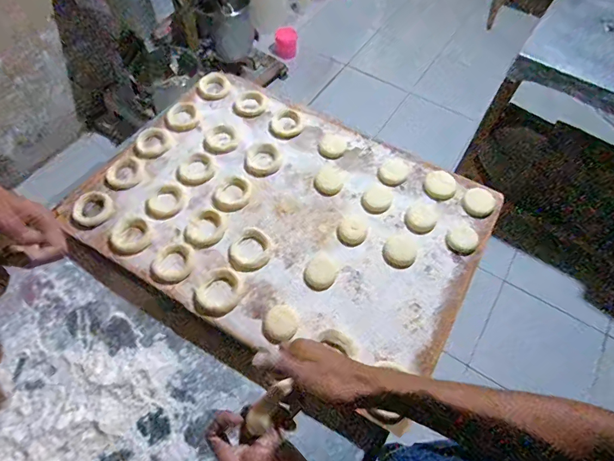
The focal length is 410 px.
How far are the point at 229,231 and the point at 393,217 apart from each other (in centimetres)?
25.9

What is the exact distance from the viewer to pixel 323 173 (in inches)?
27.78

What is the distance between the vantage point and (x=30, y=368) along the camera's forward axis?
56.6 centimetres

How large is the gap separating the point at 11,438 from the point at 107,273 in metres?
0.24

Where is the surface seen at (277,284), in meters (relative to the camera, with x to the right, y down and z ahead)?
(-0.042, 0.078, 0.597)

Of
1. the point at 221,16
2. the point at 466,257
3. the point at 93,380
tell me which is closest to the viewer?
the point at 93,380

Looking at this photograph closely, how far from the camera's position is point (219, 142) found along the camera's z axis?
740 mm

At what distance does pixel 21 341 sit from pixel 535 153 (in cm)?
78.2

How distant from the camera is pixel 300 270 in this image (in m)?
0.61

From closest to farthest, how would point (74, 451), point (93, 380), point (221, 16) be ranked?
point (74, 451) → point (93, 380) → point (221, 16)

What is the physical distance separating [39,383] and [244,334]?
28.3cm

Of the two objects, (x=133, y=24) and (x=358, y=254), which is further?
(x=133, y=24)

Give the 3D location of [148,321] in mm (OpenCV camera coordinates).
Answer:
(-234, 135, 609)

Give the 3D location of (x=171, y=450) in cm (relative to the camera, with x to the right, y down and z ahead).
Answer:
(-17.0, 27.7, 51.8)

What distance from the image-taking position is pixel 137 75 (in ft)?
5.82

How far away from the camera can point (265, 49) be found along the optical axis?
8.120 feet

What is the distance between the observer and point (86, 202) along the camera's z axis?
666 millimetres

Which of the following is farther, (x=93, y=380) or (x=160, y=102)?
(x=160, y=102)

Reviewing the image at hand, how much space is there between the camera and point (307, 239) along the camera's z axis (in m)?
0.64

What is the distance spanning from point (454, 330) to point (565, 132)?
0.30m

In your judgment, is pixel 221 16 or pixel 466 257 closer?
pixel 466 257

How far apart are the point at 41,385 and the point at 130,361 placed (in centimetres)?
11.8

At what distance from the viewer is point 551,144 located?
569 millimetres
